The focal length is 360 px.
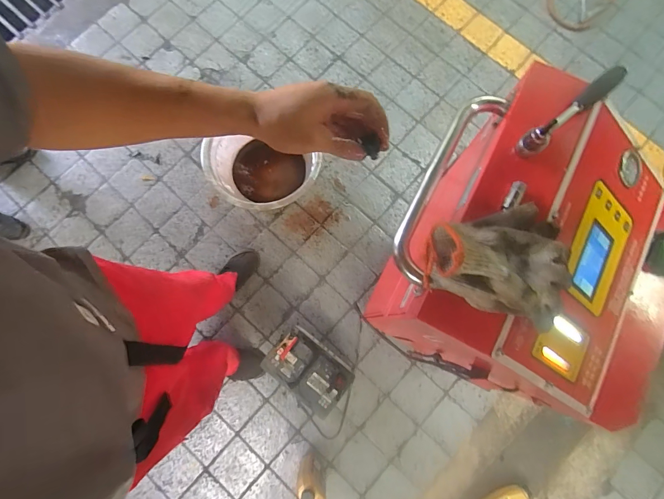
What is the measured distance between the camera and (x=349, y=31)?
1.572 metres

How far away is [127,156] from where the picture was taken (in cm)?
145.7

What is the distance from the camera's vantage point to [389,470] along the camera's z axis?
1246mm

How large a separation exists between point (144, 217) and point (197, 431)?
82.9 centimetres

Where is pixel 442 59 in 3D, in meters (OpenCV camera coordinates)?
(0.479, -0.823, 1.543)

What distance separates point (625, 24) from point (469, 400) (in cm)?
171.0

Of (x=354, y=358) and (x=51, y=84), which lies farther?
(x=354, y=358)

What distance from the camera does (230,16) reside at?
1.601m

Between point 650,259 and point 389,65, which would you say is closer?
point 650,259

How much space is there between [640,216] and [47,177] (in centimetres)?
189.4

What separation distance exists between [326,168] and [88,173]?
977 millimetres

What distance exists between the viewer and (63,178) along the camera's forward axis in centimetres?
144.8

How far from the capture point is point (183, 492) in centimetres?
121.6

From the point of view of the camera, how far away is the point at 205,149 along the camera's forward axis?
1296mm

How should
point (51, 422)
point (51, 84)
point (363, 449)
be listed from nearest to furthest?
point (51, 422) < point (51, 84) < point (363, 449)

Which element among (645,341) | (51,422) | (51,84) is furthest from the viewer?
(645,341)

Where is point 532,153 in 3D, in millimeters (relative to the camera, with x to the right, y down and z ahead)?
(269, -129, 477)

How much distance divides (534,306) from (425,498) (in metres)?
1.235

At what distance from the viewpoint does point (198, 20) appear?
5.229 feet

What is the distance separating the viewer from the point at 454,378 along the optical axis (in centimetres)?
129.6

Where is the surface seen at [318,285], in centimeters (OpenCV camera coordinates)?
(-5.3, 13.9, 137.1)

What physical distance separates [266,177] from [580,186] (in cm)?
112.9

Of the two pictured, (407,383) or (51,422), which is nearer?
(51,422)
